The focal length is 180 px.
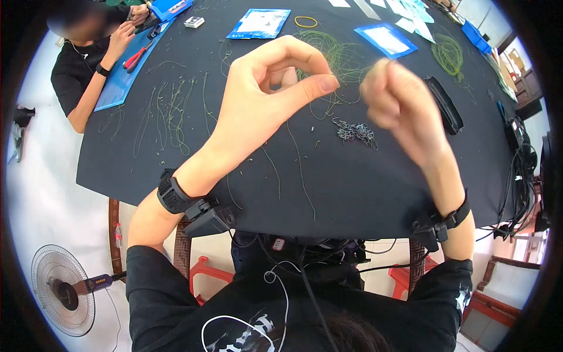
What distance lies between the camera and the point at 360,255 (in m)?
0.478

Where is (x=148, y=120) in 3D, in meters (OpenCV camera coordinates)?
(-0.250, -0.107, 0.258)

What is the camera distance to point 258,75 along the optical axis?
120 millimetres

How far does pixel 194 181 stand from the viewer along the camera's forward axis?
0.151m

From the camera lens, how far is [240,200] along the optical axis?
22.7 cm

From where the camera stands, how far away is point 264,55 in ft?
0.350

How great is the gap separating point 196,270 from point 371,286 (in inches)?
42.33

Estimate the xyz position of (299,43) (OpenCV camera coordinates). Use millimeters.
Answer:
(13, -97, 103)

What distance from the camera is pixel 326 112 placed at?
23.3cm

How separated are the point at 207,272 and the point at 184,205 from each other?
36.27 inches

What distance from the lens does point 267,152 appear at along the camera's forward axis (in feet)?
0.760

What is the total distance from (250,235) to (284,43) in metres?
0.419

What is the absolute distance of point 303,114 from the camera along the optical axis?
23.4 centimetres

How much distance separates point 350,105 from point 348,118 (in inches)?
0.91

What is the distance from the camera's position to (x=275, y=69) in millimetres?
132

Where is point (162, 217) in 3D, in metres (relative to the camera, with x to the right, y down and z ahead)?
(-0.139, 0.048, 0.174)
